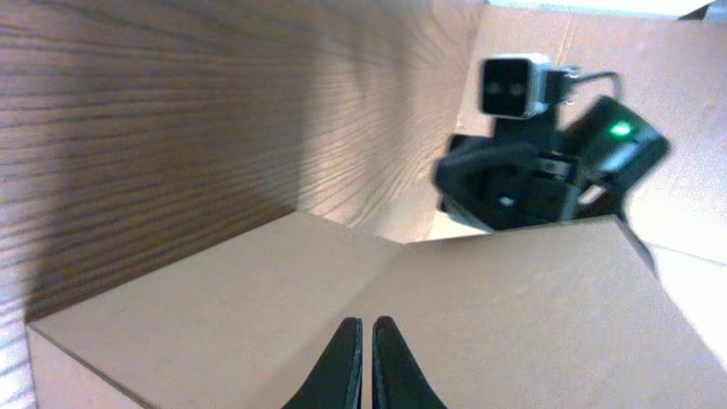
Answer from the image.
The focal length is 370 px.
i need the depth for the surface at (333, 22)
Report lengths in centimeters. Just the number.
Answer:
29.1
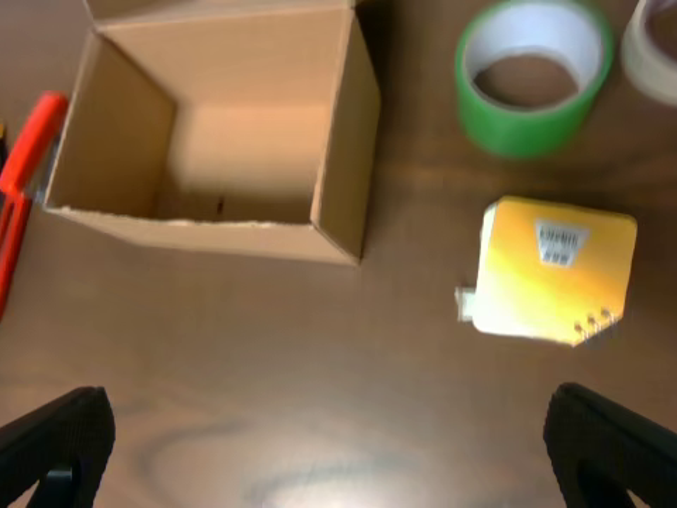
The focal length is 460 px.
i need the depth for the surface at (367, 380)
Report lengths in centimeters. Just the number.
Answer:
31.1
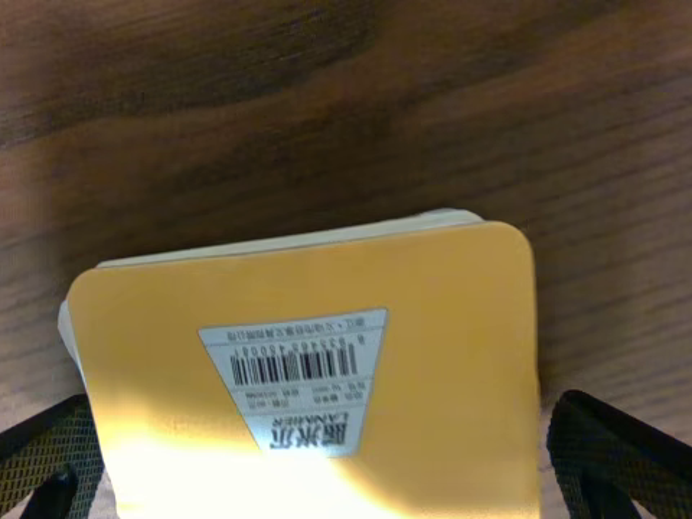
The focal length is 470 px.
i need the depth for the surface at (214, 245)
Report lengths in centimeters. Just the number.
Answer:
9.2
